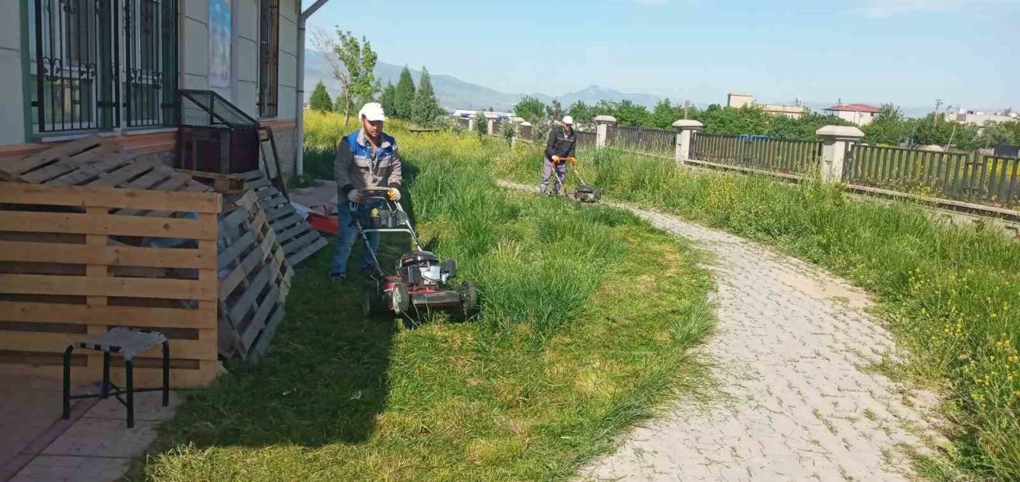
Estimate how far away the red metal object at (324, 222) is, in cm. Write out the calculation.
Endpoints: (307, 221), (338, 224)
Real size ≈ 39.1 cm
Size in the image = √((338 - 307)² + (224 - 221)²) = 31 px
Focal length ≈ 820 px
Depth = focal length · real size / size in the image = 820 · 39.1 / 31 = 1034.3 cm
